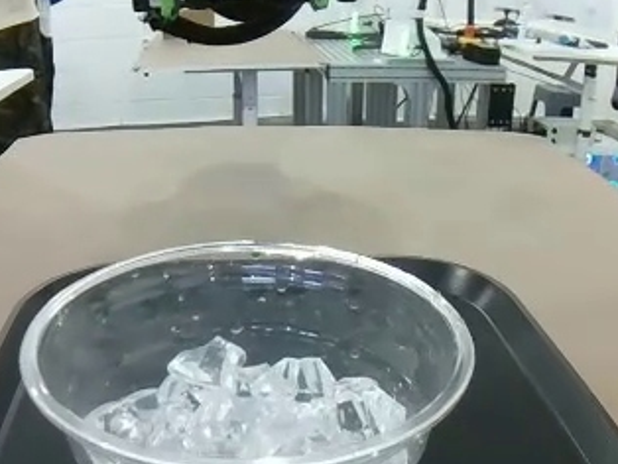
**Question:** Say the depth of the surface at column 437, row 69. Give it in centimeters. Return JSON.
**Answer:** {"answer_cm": 224.3}

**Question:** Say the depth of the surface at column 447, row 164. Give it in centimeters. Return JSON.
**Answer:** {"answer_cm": 65.8}

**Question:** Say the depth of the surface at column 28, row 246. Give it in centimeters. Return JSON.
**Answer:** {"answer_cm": 44.0}

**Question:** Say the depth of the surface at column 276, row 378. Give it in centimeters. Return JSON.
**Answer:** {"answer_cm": 16.7}

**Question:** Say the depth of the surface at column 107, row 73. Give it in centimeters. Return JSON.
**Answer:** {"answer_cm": 366.3}

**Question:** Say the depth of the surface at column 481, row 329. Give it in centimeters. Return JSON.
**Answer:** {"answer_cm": 36.2}

